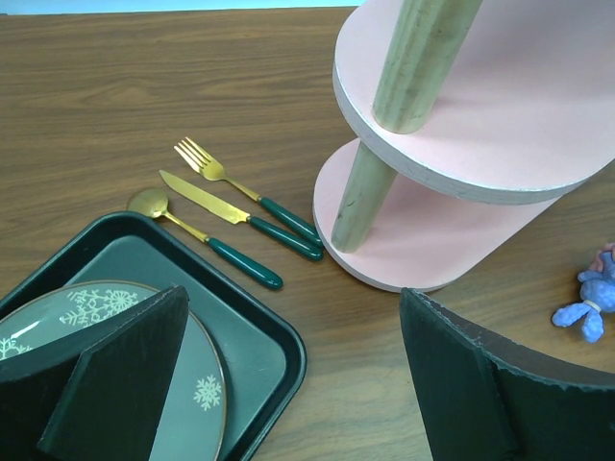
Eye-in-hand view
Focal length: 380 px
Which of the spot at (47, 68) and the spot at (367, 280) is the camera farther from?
spot at (47, 68)
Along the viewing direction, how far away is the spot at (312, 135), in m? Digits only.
0.440
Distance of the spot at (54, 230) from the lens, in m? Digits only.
0.362
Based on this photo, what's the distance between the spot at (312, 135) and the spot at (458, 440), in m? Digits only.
0.387
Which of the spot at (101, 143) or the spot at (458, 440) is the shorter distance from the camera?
spot at (458, 440)
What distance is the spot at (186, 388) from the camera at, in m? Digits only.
0.294
